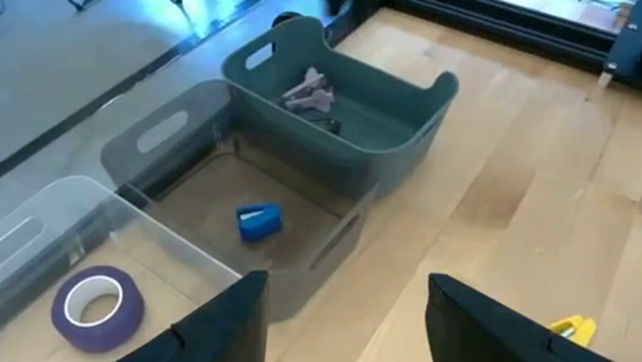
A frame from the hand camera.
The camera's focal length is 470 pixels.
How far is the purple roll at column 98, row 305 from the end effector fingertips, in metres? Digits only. 0.317
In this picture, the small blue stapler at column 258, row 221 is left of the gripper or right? left
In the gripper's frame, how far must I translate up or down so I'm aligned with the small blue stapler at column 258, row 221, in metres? down 0.090
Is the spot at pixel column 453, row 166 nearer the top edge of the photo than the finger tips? yes
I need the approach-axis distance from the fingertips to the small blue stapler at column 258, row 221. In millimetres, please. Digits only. 278
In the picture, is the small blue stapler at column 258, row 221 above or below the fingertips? above
